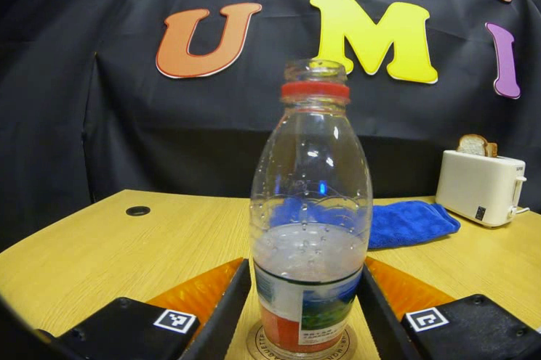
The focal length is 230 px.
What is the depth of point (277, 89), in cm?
47.6
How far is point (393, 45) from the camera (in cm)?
47.2
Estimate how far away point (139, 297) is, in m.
0.148
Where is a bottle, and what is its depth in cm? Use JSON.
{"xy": [310, 206], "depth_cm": 9.3}
